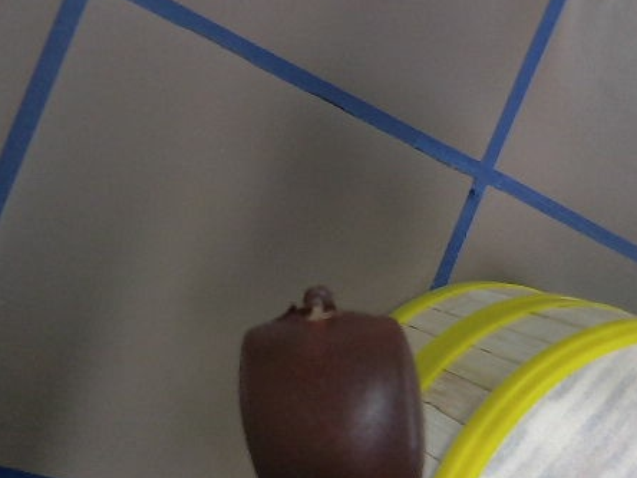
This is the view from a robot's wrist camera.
Estimate depth: the brown bun at <332, 411>. Measure in cm.
Answer: 11.5 centimeters.
Taking depth into account, what's the distance between the brown bun at <332, 411> and point <55, 439>, in cm?
Answer: 25.1 centimeters.
I want to know how far point <223, 94> is from the camera. Measure in cm.
Answer: 33.5 centimeters.
How far back from the lens is point <380, 442>, in cm?
Answer: 11.6 centimeters.
What's the distance to point <108, 210> from the camera position, in cm?
Answer: 31.7 centimeters.
How far apart are point <573, 111> and point <380, 442> in real space, point to point, in cm?
Answer: 36.0 centimeters.
Guess how far point <72, 75> is from the lens. Measure in cm.
Answer: 30.5 centimeters.
